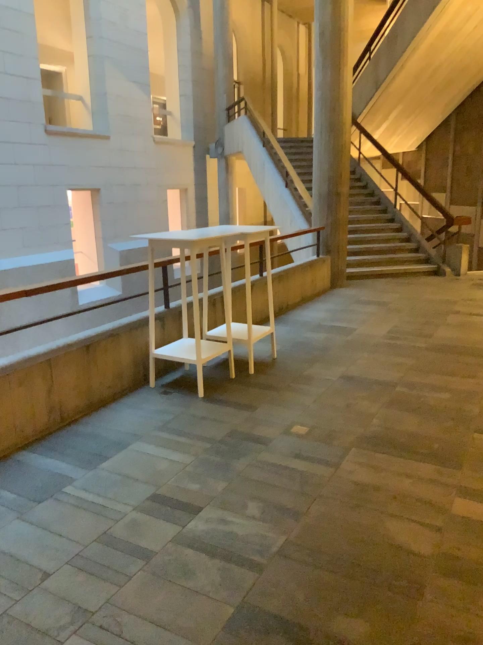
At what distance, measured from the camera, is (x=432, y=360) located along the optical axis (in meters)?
4.66

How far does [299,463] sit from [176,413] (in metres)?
1.05

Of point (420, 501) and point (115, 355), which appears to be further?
point (115, 355)

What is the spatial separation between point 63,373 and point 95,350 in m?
0.34

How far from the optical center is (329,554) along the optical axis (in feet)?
7.41

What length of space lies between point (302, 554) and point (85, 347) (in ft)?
7.01

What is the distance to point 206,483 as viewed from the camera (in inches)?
112

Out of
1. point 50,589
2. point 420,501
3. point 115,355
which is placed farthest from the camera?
point 115,355

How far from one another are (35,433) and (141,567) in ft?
4.85

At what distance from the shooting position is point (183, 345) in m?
4.25

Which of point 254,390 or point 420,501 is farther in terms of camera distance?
point 254,390

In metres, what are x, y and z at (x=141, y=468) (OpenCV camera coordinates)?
(-0.55, 0.85, 2.98)

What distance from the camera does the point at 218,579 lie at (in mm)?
2127

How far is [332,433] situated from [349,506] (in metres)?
0.79

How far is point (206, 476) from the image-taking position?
2906 millimetres

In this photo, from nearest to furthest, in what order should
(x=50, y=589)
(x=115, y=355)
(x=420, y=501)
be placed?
(x=50, y=589) < (x=420, y=501) < (x=115, y=355)

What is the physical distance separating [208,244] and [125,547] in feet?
7.56

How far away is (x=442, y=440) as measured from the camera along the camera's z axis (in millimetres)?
3211

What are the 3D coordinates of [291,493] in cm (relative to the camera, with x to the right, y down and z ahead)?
(26, 90, 272)

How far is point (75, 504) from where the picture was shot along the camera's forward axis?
2.65m

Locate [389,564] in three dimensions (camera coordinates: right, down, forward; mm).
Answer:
(608, 1012, 2191)

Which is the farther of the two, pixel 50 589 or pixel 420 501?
pixel 420 501

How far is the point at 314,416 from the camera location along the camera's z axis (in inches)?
143
